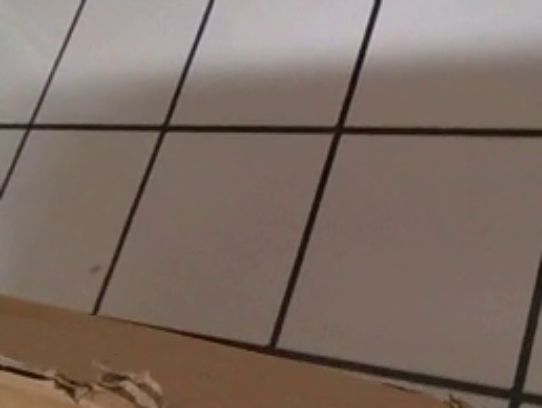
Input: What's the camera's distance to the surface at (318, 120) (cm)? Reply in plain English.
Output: The depth is 36.8cm.
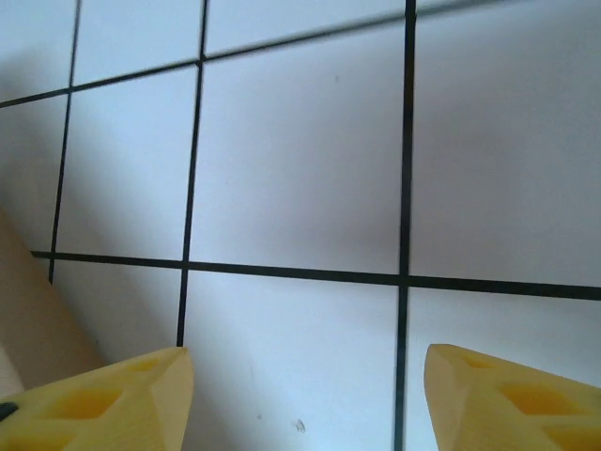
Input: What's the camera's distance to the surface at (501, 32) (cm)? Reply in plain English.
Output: The depth is 12.6cm.
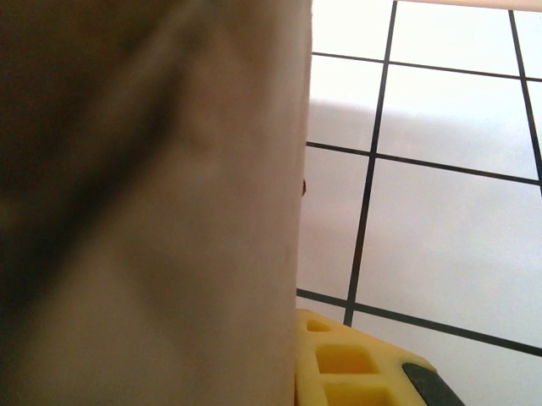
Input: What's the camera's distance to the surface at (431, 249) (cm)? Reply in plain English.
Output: The depth is 17.8cm.
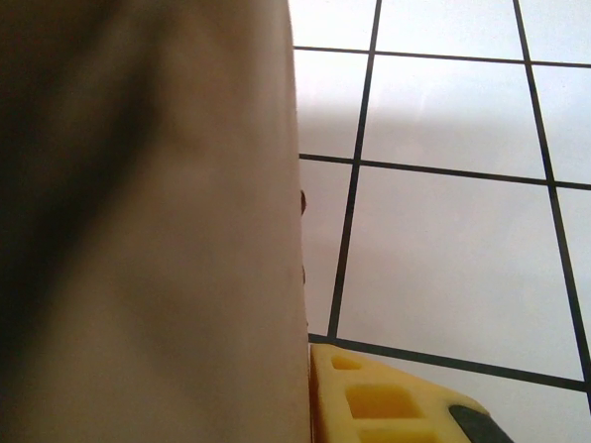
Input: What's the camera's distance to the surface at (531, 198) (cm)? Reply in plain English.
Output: The depth is 19.8cm.
